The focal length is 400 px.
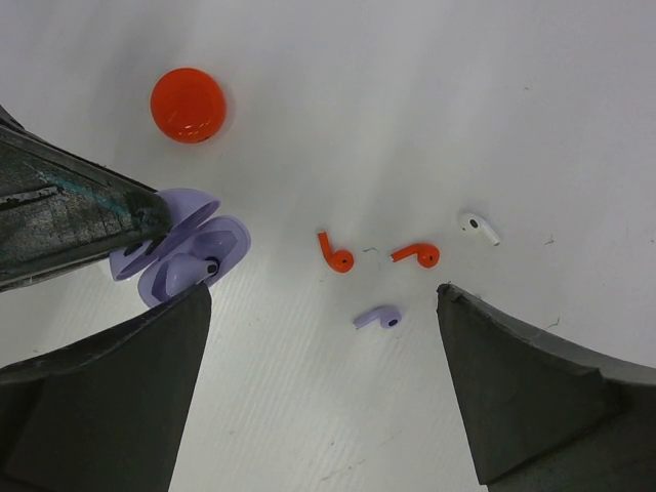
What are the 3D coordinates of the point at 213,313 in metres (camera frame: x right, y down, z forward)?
(-0.079, 0.046, 0.277)

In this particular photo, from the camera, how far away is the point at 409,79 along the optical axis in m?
0.276

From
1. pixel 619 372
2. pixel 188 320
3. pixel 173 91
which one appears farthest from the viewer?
pixel 173 91

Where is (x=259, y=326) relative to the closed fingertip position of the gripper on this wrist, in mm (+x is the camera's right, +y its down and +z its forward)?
(-45, 38, 127)

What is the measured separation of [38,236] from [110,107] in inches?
7.52

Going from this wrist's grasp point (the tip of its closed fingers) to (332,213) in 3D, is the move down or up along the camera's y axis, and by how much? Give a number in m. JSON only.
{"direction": "up", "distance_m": 0.040}

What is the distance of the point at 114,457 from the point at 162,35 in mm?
284

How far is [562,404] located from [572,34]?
29.9 cm

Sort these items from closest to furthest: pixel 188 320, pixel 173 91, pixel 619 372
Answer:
pixel 619 372, pixel 188 320, pixel 173 91

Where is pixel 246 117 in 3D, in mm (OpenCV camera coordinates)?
(-56, -90, 277)

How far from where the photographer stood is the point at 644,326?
0.899 ft

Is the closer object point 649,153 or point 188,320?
point 188,320

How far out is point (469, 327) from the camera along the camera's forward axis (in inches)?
4.58

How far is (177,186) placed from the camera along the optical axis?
0.277 metres

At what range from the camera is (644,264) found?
0.899 ft

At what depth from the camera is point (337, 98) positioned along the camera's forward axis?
0.908 feet

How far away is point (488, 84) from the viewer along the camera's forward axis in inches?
10.86

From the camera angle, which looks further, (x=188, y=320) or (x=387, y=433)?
(x=387, y=433)

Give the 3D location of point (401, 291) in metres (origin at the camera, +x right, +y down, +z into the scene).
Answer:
(0.050, 0.030, 0.276)

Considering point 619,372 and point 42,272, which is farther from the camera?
point 42,272

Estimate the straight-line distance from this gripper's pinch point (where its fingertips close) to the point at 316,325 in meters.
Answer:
0.132

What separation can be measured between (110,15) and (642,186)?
15.36 inches

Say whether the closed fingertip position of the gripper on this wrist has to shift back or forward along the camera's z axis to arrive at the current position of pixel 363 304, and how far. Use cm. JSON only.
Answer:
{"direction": "forward", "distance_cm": 12.6}

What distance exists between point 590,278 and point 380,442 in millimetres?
184

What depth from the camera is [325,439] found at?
0.275 meters

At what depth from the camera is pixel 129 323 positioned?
0.340 ft

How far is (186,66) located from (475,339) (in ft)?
0.871
